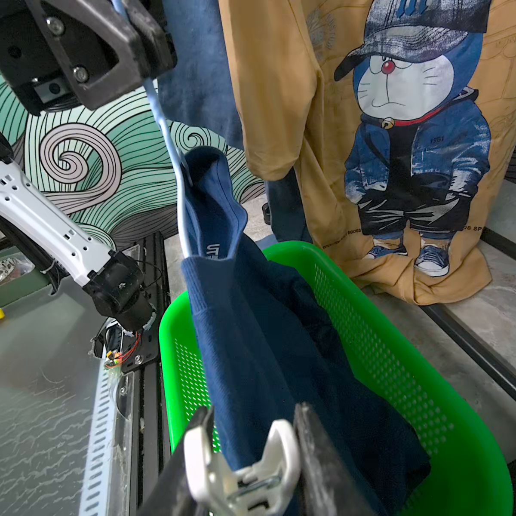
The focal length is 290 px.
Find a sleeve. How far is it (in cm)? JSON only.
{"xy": [273, 67], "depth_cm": 28.1}
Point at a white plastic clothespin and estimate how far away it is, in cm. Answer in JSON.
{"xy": [268, 479], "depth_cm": 7.4}
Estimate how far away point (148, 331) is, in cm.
55.8
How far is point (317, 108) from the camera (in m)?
0.307
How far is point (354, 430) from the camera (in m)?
0.319
